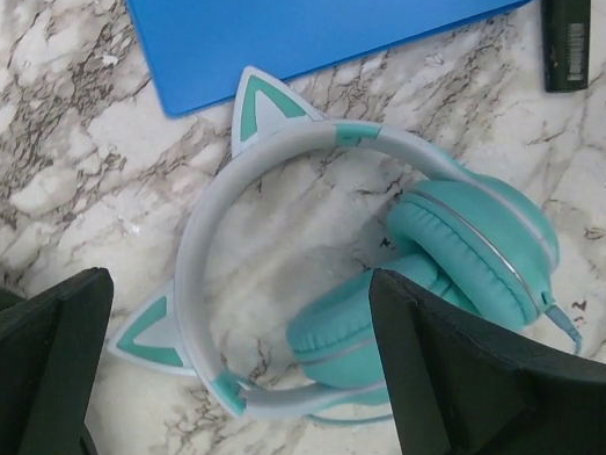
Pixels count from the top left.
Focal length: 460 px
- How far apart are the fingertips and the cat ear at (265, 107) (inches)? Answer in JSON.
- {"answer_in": 5.0}
